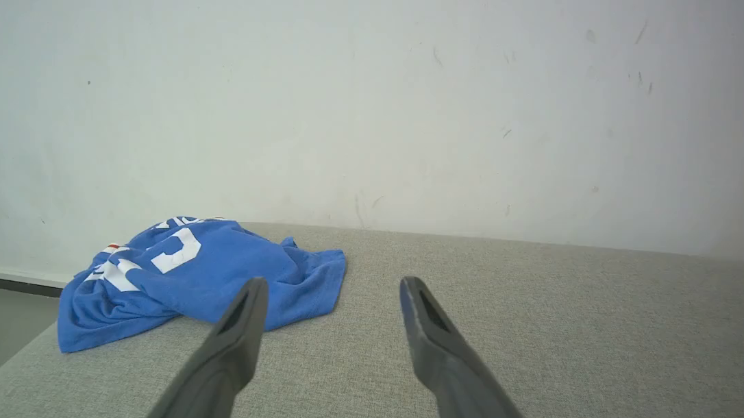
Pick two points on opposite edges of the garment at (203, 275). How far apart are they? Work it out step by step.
Real size ≈ 29.1 cm
Edge pixels: (62, 291), (344, 260)
Size in pixels = sqrt((344 - 62)^2 + (291 - 260)^2) = 284 px
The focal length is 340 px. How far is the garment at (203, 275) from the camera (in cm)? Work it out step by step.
Depth = focal length * real size / size in pixels = 340 * 29.1 / 284 = 34.8 cm
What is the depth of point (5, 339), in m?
0.869
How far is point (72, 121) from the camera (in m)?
0.688
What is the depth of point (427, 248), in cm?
44.1
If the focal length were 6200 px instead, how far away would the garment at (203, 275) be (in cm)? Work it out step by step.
Depth = focal length * real size / size in pixels = 6200 * 29.1 / 284 = 635.3 cm
